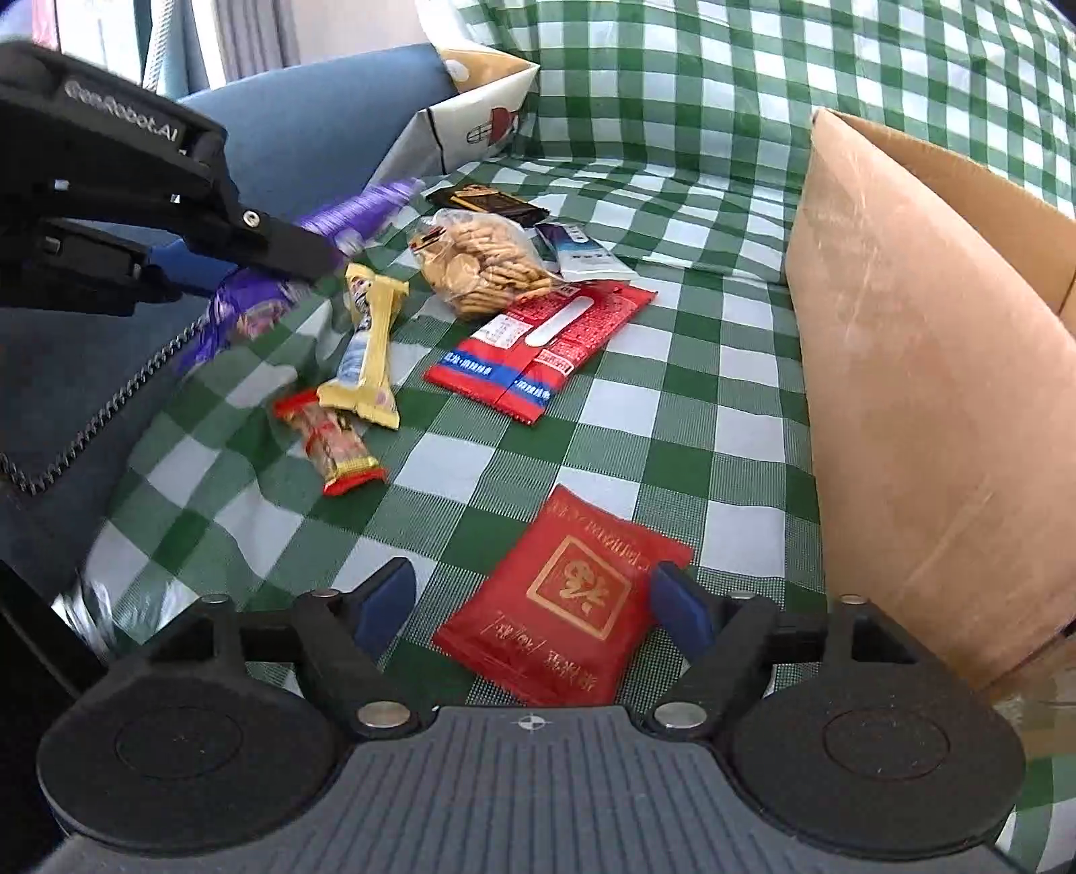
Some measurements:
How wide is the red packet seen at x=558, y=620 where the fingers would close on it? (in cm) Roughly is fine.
about 5 centimeters
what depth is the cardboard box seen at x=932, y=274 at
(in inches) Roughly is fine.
about 4 inches
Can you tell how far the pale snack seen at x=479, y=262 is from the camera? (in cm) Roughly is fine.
about 26 centimeters
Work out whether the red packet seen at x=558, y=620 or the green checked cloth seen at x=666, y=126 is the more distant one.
the green checked cloth
